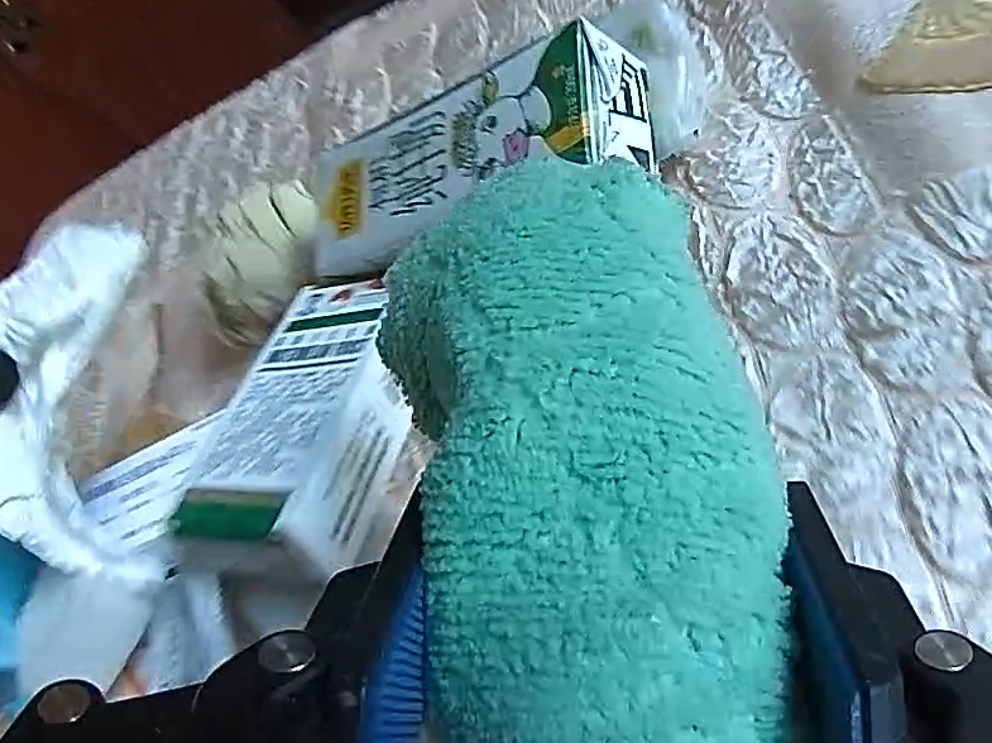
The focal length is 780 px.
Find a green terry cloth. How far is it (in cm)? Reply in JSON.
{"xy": [592, 484], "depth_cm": 9.3}
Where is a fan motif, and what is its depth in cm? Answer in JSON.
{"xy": [971, 42], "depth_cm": 18.9}
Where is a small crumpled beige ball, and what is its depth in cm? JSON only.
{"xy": [257, 257], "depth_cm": 28.8}
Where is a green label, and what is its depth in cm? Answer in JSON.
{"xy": [230, 514], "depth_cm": 18.1}
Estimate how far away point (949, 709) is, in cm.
6.6
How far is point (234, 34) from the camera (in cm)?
121.8
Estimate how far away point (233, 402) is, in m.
0.215
